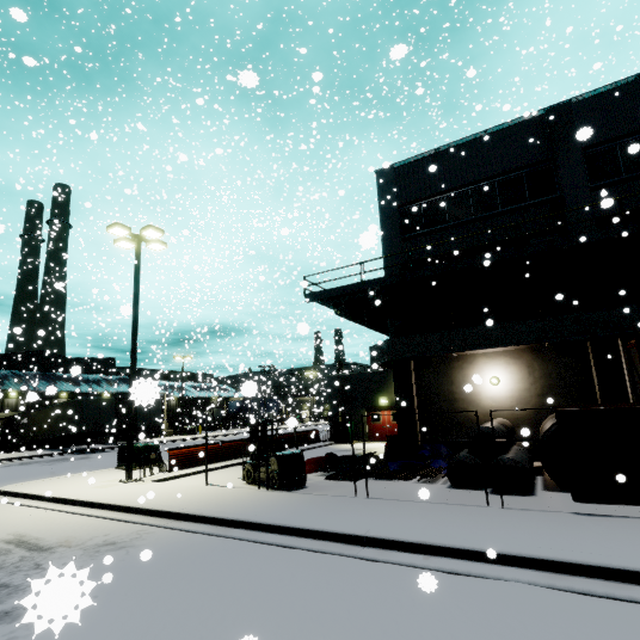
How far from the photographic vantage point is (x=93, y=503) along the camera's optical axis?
35.4ft

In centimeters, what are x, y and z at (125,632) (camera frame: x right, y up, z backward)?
(-237, -383, -446)

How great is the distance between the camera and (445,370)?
1766cm

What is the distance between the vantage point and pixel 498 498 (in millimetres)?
9690

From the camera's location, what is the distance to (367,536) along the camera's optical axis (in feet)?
22.3

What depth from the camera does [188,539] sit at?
789 centimetres

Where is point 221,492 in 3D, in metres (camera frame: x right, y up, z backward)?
(-2.98, -5.25, -11.27)

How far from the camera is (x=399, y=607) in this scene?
4.79 meters

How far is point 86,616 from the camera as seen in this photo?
4.86 m

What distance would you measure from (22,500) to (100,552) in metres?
7.63

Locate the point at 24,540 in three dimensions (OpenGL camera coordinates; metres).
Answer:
(-6.69, -5.01, -8.33)

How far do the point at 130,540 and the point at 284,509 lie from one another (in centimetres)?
340

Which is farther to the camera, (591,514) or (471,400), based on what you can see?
(471,400)

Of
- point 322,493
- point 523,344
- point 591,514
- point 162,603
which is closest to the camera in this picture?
point 162,603

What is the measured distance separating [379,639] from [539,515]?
16.9ft

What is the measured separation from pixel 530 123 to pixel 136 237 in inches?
716

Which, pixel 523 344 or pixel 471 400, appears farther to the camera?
pixel 471 400

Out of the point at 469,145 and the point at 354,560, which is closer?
the point at 354,560

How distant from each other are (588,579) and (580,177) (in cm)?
1626

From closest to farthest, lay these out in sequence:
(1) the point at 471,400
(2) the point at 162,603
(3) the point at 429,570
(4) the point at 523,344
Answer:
(2) the point at 162,603 < (3) the point at 429,570 < (4) the point at 523,344 < (1) the point at 471,400

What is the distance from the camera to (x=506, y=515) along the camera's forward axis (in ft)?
25.3

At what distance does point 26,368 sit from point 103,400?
53.3ft

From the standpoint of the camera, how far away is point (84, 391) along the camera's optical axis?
40.0 m
